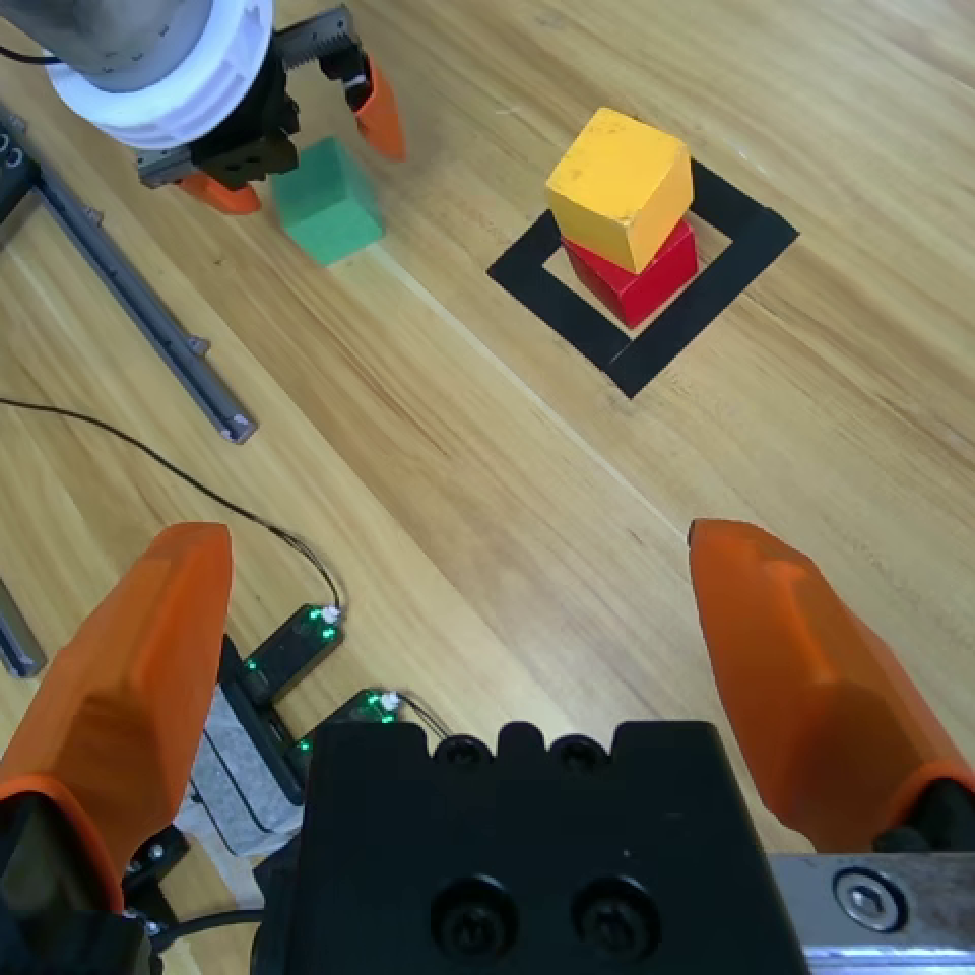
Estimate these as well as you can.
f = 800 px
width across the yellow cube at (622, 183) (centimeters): 5.2
